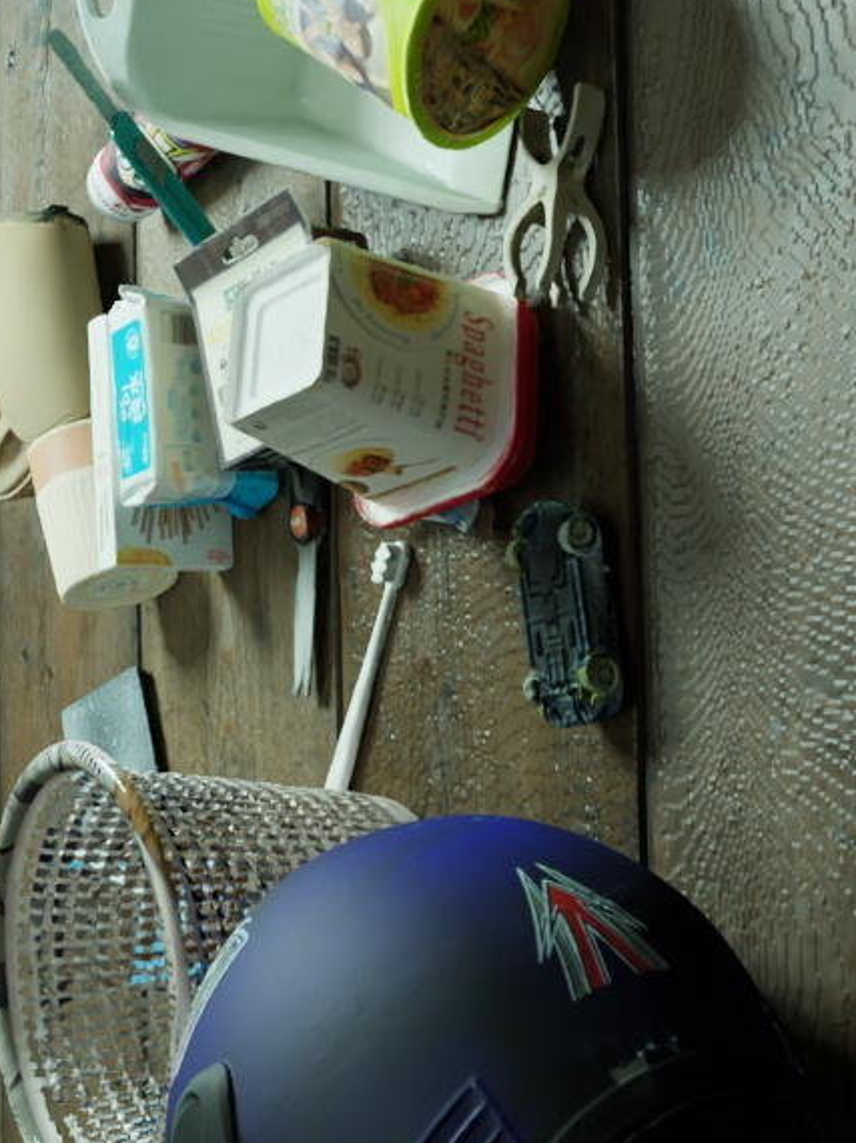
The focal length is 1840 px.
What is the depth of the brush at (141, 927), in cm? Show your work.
Edge pixels: (63, 875), (277, 875)
Physical size parallel to the image plane ~ 13.8 cm
Apparent size = 277 - 63 = 214 px
Depth = focal length * physical size / apparent size = 1840 * 13.8 / 214 = 118.7 cm
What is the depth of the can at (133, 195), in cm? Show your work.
Edge pixels: (105, 217), (184, 140)
Physical size parallel to the image plane ~ 7.1 cm
Apparent size = sqrt((184 - 105)**2 + (217 - 140)**2) = 110 px
Depth = focal length * physical size / apparent size = 1840 * 7.1 / 110 = 118.8 cm
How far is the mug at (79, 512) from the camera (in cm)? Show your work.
Edge pixels: (45, 432), (144, 603)
Physical size parallel to the image plane ~ 12.9 cm
Apparent size = sqrt((144 - 45)**2 + (603 - 432)**2) = 198 px
Depth = focal length * physical size / apparent size = 1840 * 12.9 / 198 = 119.9 cm
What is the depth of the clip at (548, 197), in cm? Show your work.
Edge pixels: (577, 83), (577, 311)
Physical size parallel to the image plane ~ 10.7 cm
Apparent size = 311 - 83 = 228 px
Depth = focal length * physical size / apparent size = 1840 * 10.7 / 228 = 86.4 cm
